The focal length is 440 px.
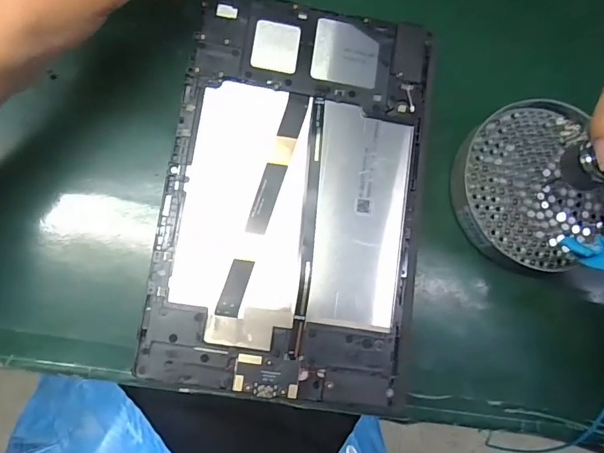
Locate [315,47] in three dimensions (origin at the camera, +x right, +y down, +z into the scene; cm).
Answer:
(0.7, -11.3, 28.5)

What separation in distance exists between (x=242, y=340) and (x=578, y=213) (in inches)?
9.53

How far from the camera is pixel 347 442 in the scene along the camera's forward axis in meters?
0.399

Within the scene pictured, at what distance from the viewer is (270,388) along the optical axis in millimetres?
246

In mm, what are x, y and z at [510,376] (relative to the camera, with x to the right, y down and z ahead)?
(140, 102, 306)

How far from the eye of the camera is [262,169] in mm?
268

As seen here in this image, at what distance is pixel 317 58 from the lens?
0.284 m

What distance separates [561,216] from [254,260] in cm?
21.1

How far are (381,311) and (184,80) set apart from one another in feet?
0.599

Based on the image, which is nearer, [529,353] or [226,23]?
[226,23]

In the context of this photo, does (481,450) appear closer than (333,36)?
No

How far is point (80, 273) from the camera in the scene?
274 millimetres

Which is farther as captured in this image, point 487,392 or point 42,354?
point 487,392

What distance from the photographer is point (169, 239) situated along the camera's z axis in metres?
0.252

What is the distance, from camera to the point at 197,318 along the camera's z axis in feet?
0.805

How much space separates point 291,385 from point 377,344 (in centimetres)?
5.6

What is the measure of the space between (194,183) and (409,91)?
0.146 metres

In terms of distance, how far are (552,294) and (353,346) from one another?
15.7cm

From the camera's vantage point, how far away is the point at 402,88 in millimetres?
287

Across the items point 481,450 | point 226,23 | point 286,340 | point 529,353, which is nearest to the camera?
point 286,340

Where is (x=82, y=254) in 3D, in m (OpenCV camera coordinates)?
(-0.141, 0.018, 0.275)

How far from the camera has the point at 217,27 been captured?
0.276 m

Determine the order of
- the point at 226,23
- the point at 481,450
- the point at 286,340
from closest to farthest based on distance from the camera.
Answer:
the point at 286,340 < the point at 226,23 < the point at 481,450
